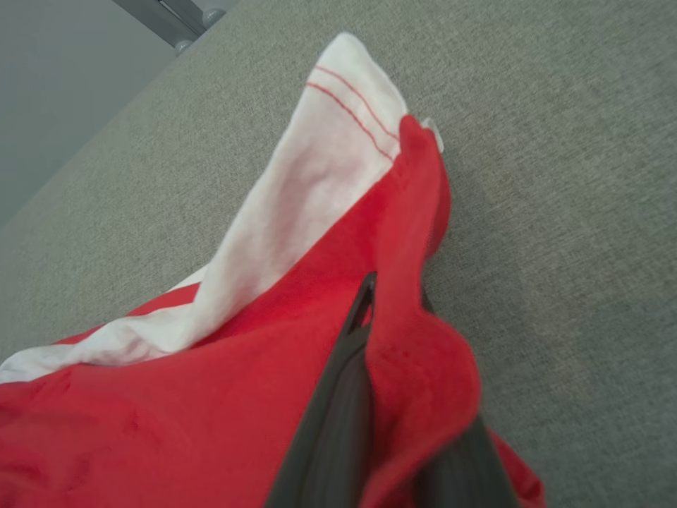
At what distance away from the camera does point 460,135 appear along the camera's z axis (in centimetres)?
12.3

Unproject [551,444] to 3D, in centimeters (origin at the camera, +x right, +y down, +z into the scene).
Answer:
(6.4, 5.7, 9.6)

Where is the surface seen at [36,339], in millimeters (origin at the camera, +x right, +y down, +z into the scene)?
(-175, 50, 214)

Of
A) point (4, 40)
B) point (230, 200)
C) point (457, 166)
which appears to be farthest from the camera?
point (4, 40)

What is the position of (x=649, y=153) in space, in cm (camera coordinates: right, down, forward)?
(9.7, -3.2, 9.6)

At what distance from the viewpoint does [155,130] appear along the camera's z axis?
0.653ft

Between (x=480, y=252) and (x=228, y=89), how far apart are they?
0.15 m

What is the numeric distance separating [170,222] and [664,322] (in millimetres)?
199

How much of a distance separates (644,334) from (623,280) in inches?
0.65

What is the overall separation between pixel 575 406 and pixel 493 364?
2.6cm

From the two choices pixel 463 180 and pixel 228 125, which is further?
pixel 228 125

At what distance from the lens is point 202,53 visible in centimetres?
19.6

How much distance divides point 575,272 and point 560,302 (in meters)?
0.01

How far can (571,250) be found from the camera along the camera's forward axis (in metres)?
0.10

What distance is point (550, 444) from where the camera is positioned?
0.10m

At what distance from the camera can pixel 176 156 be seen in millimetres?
186

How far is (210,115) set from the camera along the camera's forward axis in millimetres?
181

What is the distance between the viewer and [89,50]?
0.49m

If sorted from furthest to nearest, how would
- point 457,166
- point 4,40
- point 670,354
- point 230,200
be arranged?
point 4,40, point 230,200, point 457,166, point 670,354

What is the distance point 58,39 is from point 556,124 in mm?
611

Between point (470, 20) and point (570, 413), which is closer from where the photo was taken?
point (570, 413)

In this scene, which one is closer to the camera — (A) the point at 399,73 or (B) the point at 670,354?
(B) the point at 670,354

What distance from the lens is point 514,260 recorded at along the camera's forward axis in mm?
108
